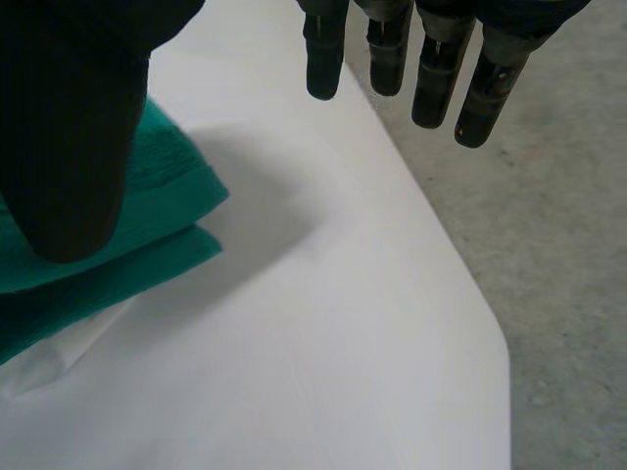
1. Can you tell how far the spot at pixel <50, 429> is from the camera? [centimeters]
Depth: 10.7cm.
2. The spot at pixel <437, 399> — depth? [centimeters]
That's 29.2cm.
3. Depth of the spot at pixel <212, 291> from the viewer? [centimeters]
I'd say 17.1cm.
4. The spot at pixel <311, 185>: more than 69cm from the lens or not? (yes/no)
no
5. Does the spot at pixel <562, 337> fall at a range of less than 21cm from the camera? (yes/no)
no
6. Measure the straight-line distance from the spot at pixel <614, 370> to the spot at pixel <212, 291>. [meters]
approx 0.564m
